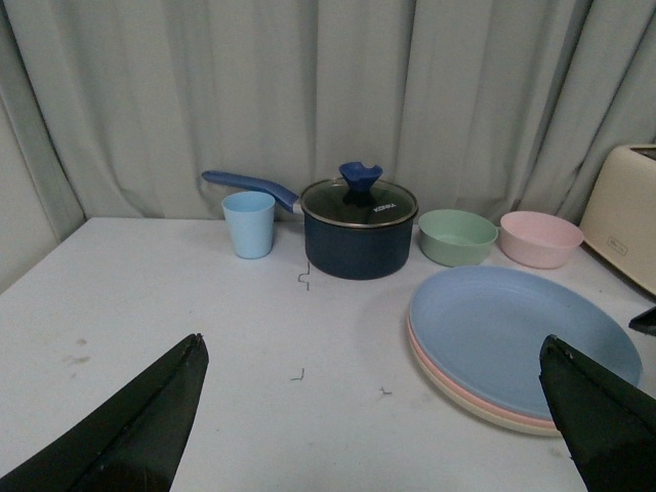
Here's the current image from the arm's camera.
nearest to cam (the point at <421, 23>|the point at <476, 131>) ... the point at <421, 23>
the point at <192, 396> camera depth ... 0.092m
depth reading for the point at <249, 140> ... 0.615m
the point at <597, 70> depth value ... 0.556m
